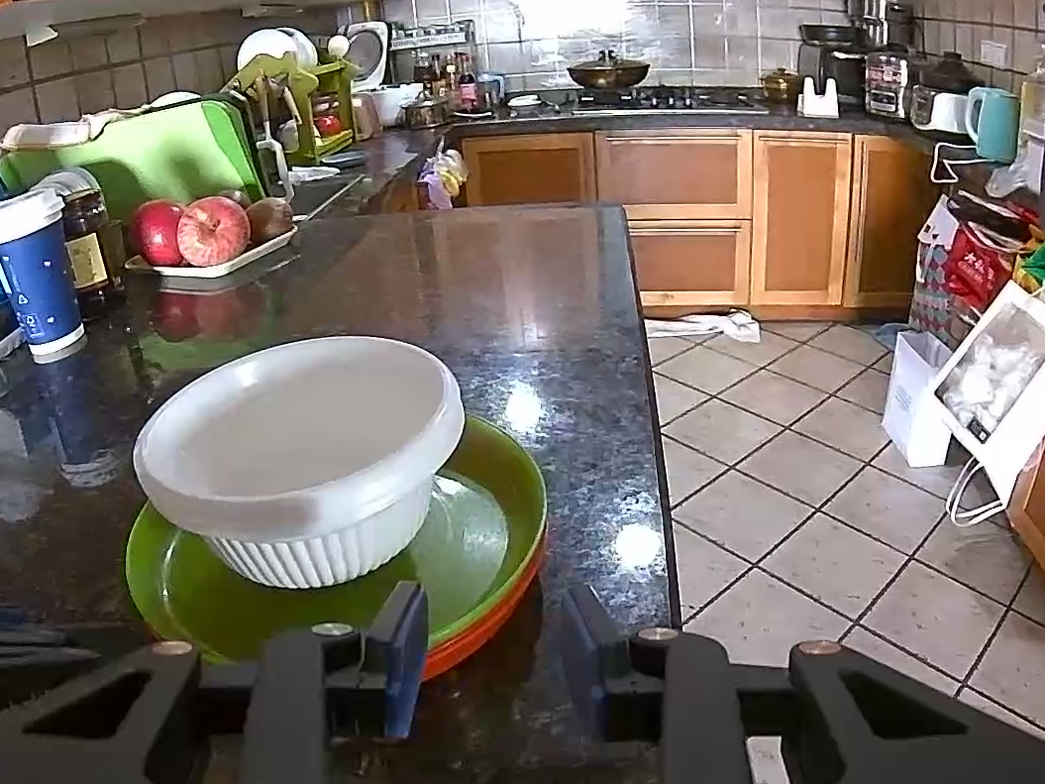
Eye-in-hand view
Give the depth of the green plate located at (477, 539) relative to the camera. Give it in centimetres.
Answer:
32.7 cm
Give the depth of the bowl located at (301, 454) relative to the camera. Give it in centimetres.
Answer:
33.0 cm
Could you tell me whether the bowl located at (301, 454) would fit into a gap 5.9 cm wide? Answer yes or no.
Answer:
No
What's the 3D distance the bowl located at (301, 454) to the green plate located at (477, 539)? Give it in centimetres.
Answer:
8.9 cm
